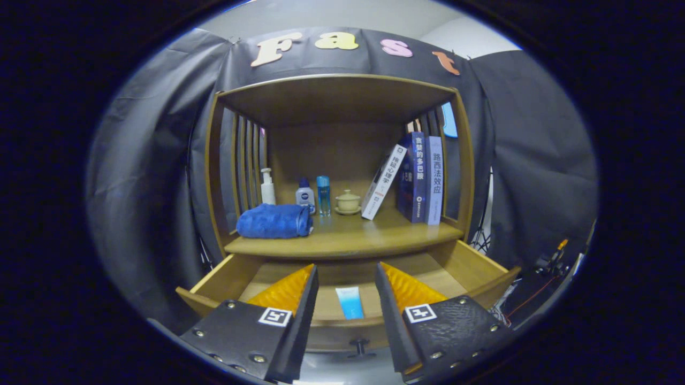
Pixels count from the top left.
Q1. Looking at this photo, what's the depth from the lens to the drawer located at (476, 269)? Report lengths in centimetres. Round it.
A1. 24 cm

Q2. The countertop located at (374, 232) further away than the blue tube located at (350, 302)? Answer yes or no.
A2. Yes

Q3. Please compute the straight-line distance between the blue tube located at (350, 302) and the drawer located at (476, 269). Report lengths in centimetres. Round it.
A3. 26 cm

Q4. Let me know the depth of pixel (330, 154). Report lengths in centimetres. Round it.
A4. 62 cm

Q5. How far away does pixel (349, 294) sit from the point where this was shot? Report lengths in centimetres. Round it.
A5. 30 cm

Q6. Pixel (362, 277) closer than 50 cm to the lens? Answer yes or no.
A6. Yes

